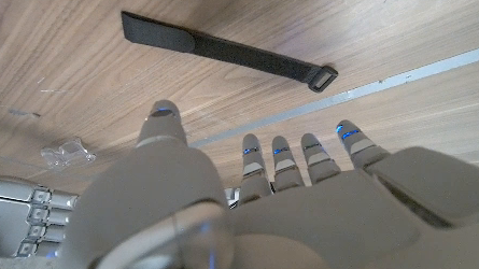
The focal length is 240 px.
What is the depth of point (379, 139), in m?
0.37
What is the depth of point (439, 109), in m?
0.29
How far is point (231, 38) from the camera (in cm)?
20.7
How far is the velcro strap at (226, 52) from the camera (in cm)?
22.0
